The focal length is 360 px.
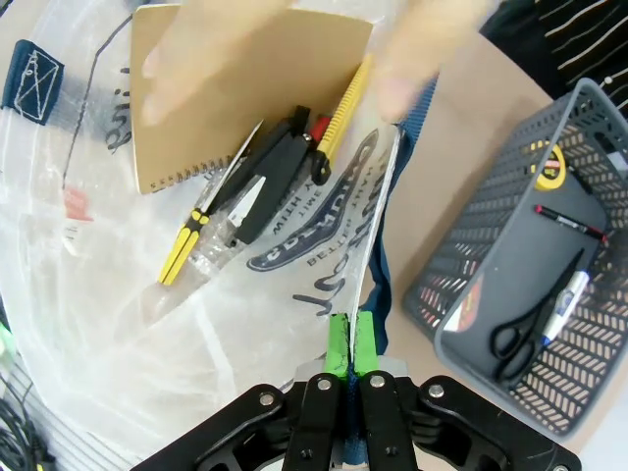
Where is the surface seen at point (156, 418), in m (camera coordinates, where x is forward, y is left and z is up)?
(0.354, 0.185, -0.206)

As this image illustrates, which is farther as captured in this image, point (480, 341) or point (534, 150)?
point (480, 341)

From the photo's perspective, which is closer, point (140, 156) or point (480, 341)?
point (140, 156)

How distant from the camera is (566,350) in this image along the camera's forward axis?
1.105ft

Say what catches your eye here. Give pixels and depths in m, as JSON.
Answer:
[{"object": "pen", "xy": [568, 224], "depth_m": 0.376}, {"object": "brown spiral notebook", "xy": [246, 98], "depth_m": 0.270}]

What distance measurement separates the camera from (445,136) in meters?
0.371

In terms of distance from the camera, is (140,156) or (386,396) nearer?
(386,396)

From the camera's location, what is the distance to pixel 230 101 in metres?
0.263

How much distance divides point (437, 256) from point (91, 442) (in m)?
0.662

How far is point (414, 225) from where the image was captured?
0.374 meters

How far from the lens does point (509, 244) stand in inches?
15.14

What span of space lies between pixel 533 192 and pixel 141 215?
0.458m

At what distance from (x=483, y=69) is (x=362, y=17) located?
16.0 centimetres

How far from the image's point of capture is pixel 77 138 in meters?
0.339

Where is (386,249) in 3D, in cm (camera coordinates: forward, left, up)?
(37.3, -7.6, -0.8)

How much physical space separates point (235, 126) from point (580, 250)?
0.453 metres

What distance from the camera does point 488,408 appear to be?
0.080 m

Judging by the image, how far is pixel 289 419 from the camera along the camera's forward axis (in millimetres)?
90
